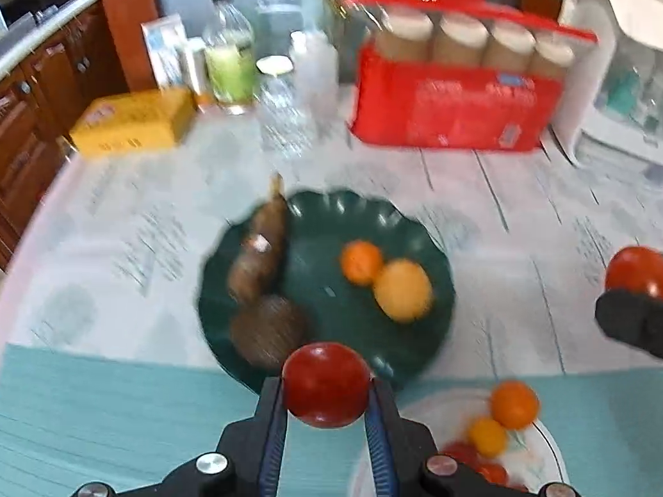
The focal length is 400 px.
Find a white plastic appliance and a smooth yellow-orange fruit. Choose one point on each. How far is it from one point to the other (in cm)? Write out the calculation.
White plastic appliance: pixel (626, 104), depth ≈ 39.8 cm
Smooth yellow-orange fruit: pixel (401, 286), depth ≈ 33.3 cm
Difference across the image ≈ 46.6 cm
Depth difference = 39.8 − 33.3 = 6.5 cm
Total distance = √(difference across the image² + depth difference²) = √(46.6² + 6.5²) = 47.1 cm
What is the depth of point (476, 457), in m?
0.284
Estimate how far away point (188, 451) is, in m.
0.303
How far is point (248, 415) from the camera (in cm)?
32.1
